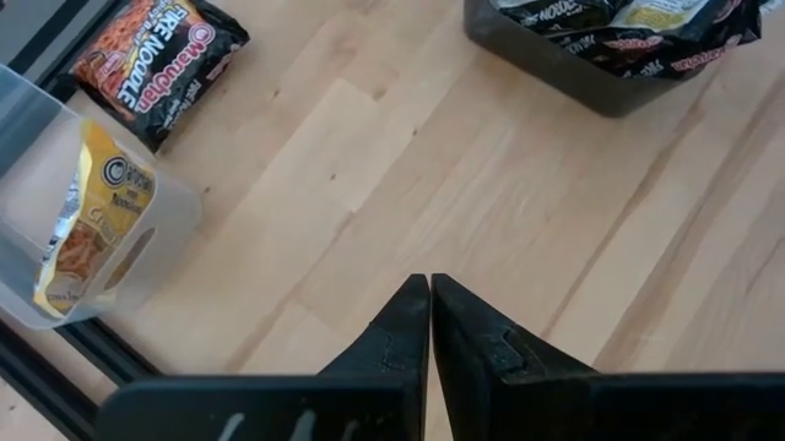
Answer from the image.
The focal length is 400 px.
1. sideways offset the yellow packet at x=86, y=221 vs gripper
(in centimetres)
left: 20.8
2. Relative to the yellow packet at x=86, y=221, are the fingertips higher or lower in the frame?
Lower
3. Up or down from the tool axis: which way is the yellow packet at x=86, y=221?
down
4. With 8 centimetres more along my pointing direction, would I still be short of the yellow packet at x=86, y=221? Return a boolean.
True
